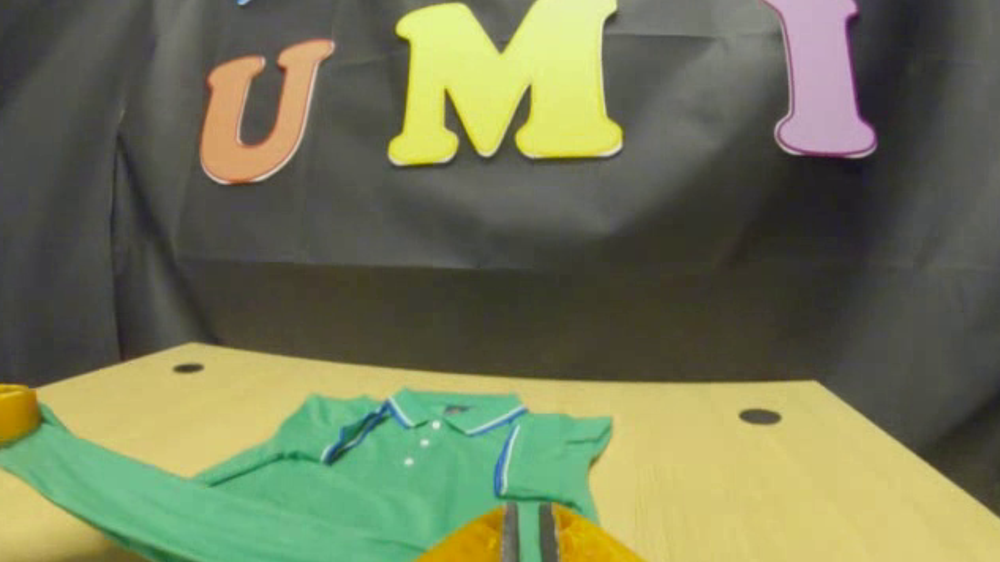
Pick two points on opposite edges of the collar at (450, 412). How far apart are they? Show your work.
Physical size ≈ 15.5 cm
Opposite edges: (389, 409), (518, 416)
Size in pixels = √((518 − 389)² + (416 − 409)²) = 129 px
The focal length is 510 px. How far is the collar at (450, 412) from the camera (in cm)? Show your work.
Distance from the camera = focal length × physical size / size in pixels = 510 × 15.5 / 129 = 61.3 cm
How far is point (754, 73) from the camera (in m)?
0.581
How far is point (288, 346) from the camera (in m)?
0.800
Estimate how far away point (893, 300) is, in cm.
58.8
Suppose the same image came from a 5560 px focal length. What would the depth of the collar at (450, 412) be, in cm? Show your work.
Distance from the camera = focal length × physical size / size in pixels = 5560 × 15.5 / 129 = 668.1 cm
